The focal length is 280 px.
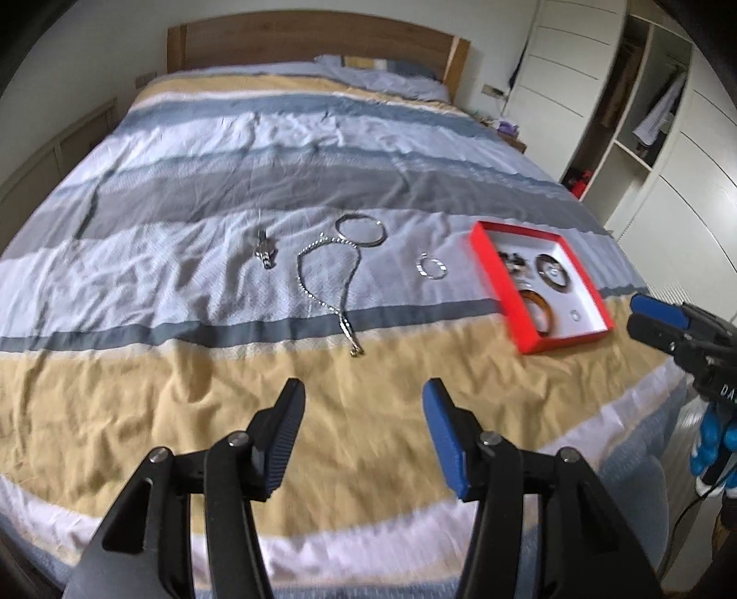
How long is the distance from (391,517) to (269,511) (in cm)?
9.3

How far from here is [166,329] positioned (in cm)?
22.7

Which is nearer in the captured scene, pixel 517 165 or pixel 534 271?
pixel 534 271

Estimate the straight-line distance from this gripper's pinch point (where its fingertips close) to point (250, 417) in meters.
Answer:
0.123

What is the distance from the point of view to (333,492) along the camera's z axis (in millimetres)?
178

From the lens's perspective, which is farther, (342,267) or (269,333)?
(342,267)

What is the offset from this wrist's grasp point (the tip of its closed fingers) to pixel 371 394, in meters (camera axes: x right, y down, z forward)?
(0.006, 0.037, 0.106)

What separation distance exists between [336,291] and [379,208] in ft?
0.606

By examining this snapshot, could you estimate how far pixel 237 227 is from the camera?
1.095 feet

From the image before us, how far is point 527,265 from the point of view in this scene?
403mm

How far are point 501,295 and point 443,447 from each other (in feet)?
0.978

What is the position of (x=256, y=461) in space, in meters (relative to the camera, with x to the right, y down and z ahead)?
(-0.031, 0.043, 0.067)

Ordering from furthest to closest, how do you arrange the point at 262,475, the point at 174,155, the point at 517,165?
the point at 517,165, the point at 174,155, the point at 262,475

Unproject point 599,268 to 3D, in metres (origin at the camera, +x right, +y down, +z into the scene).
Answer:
(0.513, -0.090, 0.454)

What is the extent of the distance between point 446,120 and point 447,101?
18.76 inches

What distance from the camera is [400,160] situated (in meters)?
0.555

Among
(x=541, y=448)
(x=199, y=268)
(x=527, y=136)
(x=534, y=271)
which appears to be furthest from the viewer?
(x=527, y=136)

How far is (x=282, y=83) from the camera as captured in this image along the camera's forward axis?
0.929 m

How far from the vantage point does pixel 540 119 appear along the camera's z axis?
4.281ft

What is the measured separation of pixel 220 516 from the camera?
1.75 inches

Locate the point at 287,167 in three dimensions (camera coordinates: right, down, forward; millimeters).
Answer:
(-139, -256, 450)

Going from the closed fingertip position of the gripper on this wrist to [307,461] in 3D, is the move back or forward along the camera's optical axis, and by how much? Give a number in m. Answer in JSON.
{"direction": "forward", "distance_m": 0.058}

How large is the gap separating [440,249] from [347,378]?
0.234 metres

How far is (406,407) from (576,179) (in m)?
1.949

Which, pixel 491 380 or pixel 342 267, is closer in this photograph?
pixel 491 380

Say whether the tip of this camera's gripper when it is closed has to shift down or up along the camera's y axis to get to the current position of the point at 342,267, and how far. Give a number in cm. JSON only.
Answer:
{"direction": "up", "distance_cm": 8.4}

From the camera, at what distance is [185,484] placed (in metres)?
0.059
